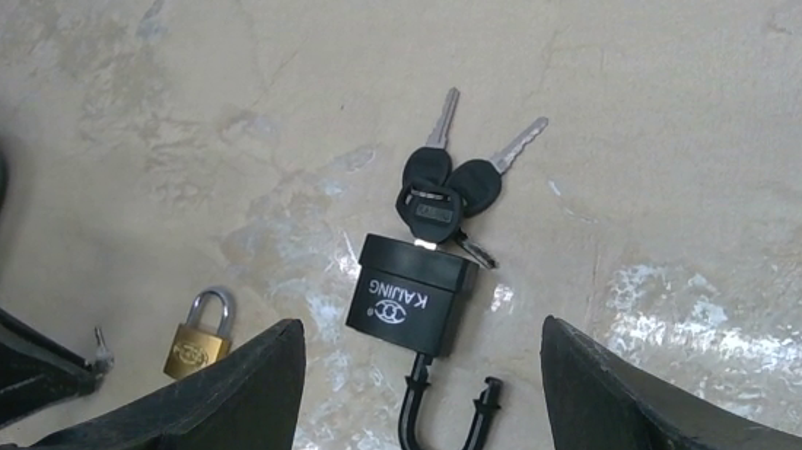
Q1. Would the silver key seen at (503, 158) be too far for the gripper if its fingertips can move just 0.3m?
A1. Nope.

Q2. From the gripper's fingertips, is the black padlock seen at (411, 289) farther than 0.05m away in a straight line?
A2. Yep.

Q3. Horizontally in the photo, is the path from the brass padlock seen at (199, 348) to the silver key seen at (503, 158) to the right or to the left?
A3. Right.

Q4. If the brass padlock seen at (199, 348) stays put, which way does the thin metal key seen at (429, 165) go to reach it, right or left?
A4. Left.

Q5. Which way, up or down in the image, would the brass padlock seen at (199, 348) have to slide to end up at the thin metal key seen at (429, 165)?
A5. Up.

